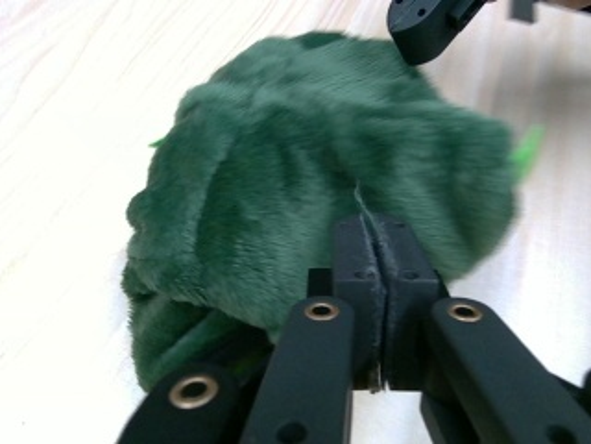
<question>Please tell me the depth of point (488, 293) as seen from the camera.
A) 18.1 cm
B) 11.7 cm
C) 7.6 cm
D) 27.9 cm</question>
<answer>A)</answer>
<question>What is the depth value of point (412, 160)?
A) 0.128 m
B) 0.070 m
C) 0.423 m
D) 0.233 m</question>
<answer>A)</answer>
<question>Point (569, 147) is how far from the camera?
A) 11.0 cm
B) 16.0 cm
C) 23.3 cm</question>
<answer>C)</answer>
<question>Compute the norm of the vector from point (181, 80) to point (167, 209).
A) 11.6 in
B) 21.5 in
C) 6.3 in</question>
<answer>C)</answer>
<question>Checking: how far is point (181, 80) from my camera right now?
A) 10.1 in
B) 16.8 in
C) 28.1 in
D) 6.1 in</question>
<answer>A)</answer>
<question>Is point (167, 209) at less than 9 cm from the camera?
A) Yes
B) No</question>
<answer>B)</answer>
